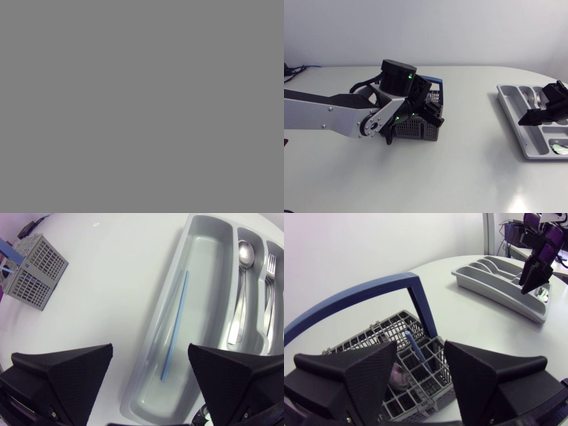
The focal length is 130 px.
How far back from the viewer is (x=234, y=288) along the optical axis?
13.5 cm

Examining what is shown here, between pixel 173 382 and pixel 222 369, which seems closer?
pixel 222 369

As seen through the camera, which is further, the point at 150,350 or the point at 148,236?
the point at 148,236

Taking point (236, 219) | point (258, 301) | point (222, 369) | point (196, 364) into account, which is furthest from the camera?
point (236, 219)

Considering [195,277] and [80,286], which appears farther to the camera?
[80,286]

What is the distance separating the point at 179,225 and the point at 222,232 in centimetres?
10.8

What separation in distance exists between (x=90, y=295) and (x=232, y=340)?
256mm

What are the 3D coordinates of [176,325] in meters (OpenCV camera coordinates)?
(0.050, 0.009, 0.190)

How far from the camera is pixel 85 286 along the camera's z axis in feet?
0.829

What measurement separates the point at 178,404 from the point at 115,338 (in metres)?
0.139

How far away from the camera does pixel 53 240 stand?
369mm

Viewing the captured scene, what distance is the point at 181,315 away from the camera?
19.3 cm

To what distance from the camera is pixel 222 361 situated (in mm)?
60

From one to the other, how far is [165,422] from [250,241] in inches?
13.27

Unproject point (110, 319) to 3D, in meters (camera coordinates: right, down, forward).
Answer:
(-0.052, 0.001, 0.219)

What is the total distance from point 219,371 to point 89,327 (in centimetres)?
21.3

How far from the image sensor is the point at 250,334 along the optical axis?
0.504 ft

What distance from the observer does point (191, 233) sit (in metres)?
0.196

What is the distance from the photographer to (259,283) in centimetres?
15.2

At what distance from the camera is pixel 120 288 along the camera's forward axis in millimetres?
230

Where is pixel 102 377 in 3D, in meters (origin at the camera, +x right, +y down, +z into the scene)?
(-0.029, 0.041, 0.087)

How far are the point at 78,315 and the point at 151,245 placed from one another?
0.653 feet

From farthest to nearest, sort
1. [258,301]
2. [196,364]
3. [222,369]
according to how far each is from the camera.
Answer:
[258,301] → [196,364] → [222,369]
